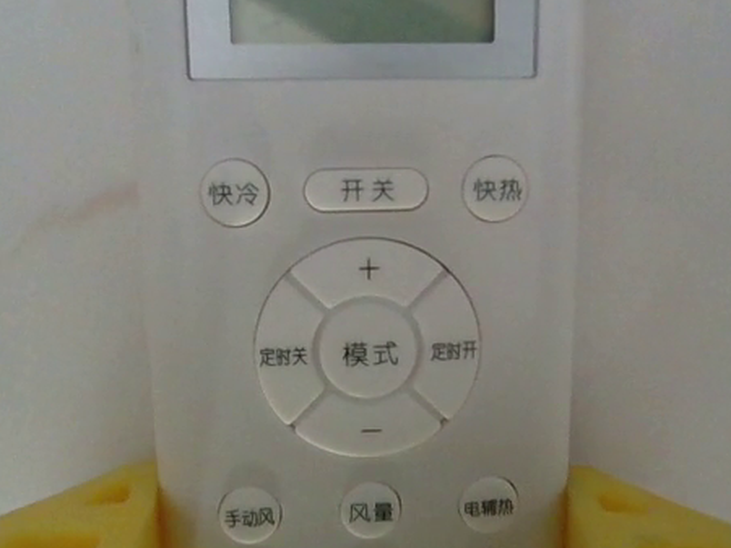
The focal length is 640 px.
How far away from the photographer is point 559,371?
0.077 m

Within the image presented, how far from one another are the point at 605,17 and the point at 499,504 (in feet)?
0.220

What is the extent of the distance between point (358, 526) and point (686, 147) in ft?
0.229

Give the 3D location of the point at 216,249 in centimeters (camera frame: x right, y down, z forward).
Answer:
(-1.7, -0.3, 7.2)

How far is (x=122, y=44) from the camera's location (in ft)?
0.283

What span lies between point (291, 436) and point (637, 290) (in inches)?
2.21

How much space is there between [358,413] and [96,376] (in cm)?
4.3

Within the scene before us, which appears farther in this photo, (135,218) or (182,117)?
(135,218)

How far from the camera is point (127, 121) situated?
0.088 m

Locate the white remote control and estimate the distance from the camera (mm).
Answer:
[363, 291], 73 mm

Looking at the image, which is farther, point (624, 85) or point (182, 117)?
point (624, 85)

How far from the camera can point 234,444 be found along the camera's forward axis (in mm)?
75

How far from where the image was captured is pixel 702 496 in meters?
0.102

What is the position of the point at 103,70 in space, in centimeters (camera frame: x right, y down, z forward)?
(-3.6, -2.8, 8.7)

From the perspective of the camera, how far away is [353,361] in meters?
0.074

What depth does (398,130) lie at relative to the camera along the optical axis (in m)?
0.071

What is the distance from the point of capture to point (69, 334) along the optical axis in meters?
0.093
